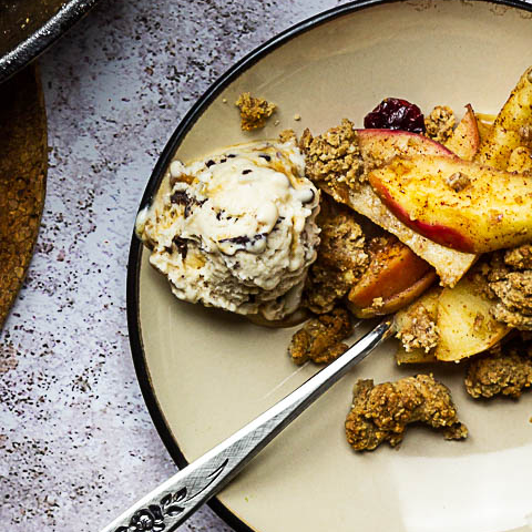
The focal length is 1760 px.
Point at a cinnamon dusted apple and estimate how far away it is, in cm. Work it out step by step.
Location: (362, 198)
Endpoints: (304, 132), (459, 278)
Apparent size = sqrt((459 - 304)^2 + (278 - 132)^2) = 213 px
Actual size ≈ 6.4 cm
Distance = focal length * actual size / apparent size = 1760 * 6.4 / 213 = 52.9 cm
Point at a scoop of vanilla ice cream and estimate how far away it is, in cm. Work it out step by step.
Location: (236, 228)
Endpoints: (160, 268), (316, 187)
Apparent size = sqrt((316 - 160)^2 + (268 - 187)^2) = 176 px
Actual size ≈ 5.2 cm
Distance = focal length * actual size / apparent size = 1760 * 5.2 / 176 = 52.0 cm
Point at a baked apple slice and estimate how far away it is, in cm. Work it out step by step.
Location: (397, 145)
Endpoints: (357, 143), (456, 155)
Apparent size = sqrt((456 - 357)^2 + (155 - 143)^2) = 100 px
Actual size ≈ 3.0 cm
Distance = focal length * actual size / apparent size = 1760 * 3.0 / 100 = 52.8 cm
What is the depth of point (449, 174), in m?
0.523
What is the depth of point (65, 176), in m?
0.573
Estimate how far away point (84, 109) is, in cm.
57.3
